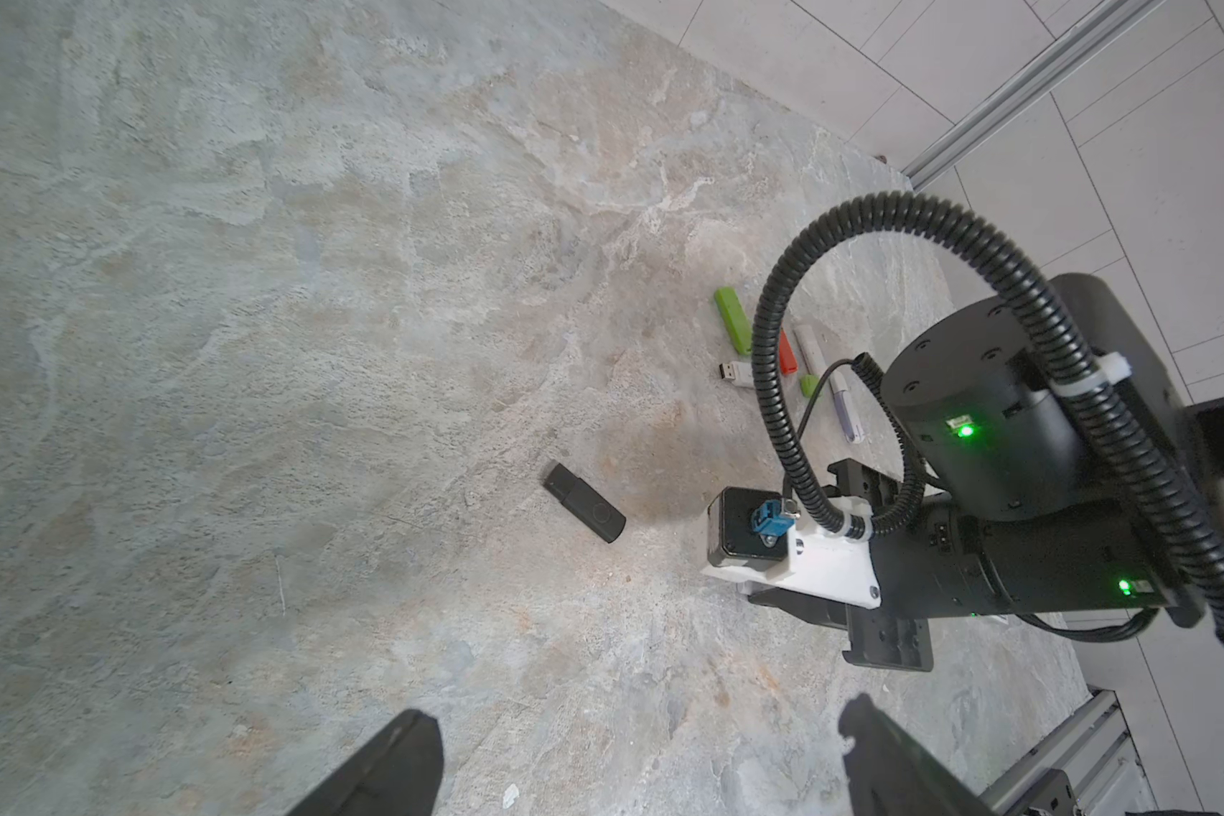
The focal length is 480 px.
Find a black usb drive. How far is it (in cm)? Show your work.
Pixel: (584, 501)
Edges: (549, 472), (620, 533)
Span in the image = √((620 - 549)² + (533 - 472)²) = 94 px
Physical span ≈ 5.2 cm
Depth = focal length · physical span / span in the image = 480 · 5.2 / 94 = 26.6 cm
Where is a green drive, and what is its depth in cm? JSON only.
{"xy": [730, 320], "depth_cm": 39.2}
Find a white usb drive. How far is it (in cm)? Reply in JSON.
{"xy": [734, 374], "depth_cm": 37.7}
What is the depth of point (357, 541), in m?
0.216
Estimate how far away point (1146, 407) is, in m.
0.143
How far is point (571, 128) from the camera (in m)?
0.358
